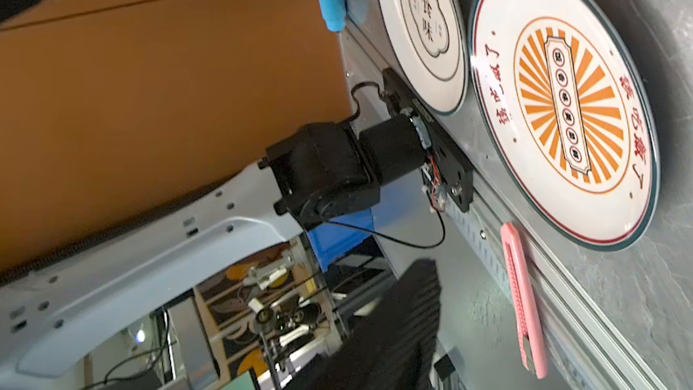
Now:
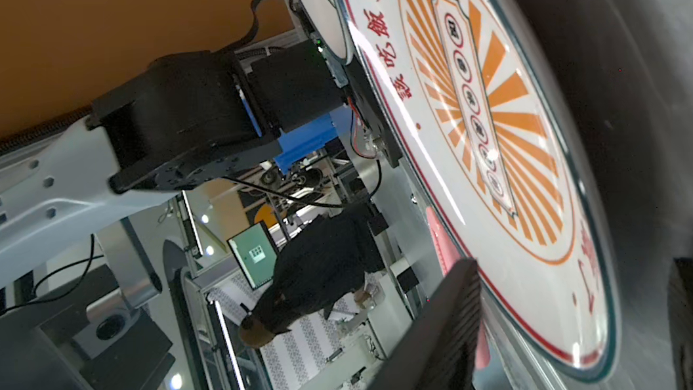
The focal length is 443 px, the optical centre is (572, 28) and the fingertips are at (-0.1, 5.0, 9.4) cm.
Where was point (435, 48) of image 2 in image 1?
[540, 74]
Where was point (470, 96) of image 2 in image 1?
[565, 96]
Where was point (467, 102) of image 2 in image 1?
[562, 100]
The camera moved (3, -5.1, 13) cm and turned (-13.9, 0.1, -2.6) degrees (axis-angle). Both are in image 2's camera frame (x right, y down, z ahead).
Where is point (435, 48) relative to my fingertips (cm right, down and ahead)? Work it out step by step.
Same point in image 1: (540, 74)
Lens distortion: small
Without the rotation = (540, 74) rotated by (13.9, -0.1, 2.6) degrees = (539, -36)
Parallax in x = 539 − 435 = 104 px
Pixels from centre = 539 − 572 = -33 px
Depth = (focal length × move right − pixels from centre × move ahead) / parallax = (443 × 3 − (-33) × 13) / 104 = (1329 − (-429)) / 104 = 1758 / 104 = 16.9 cm
Right of the camera = (x − centre x) × depth / focal length = (435 − 572) × 16.9 / 443 = -5.2 cm
Down from the camera = (y − centre y) × depth / focal length = (48 − 28) × 16.9 / 443 = 0.8 cm
Offset = (right, down, depth) − fingertips = (-5.2, 0.8, 16.9) − (-0.1, 5.0, 9.4) = (-5.1, -4.2, 7.5) cm
Between the fingers? no
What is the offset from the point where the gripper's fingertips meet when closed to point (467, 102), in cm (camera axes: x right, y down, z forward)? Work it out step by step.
Same point in image 1: (562, 100)
Lens distortion: small
Without the rotation = (562, 100) rotated by (13.9, -0.1, 2.6) degrees = (561, -9)
Parallax in y = -9 − 102 = -111 px
Pixels from centre = -9 − 28 = -37 px
Depth = (focal length × move down − pixels from centre × move ahead) / parallax = (443 × (-5.1) − (-37) × 13) / (-111) = (-2259.3 − (-481)) / (-111) = -1778.3 / (-111) = 16.0 cm
Right of the camera ≈ -3.8 cm
Down from the camera ≈ 2.5 cm
Offset = (right, down, depth) − fingertips = (-3.8, 2.5, 16.0) − (-0.1, 5.0, 9.4) = (-3.7, -2.5, 6.6) cm
Between the fingers? no
